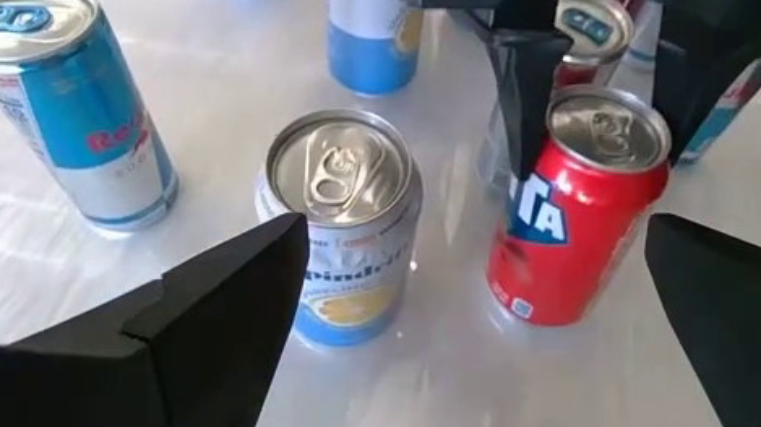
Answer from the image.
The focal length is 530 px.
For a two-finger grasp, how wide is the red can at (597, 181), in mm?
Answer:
48 mm.
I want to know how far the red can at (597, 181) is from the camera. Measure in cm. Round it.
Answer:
21 cm.
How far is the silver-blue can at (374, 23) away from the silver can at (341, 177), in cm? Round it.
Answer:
16 cm.
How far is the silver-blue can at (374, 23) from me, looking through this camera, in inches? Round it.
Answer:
13 in.
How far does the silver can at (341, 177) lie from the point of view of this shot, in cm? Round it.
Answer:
20 cm.
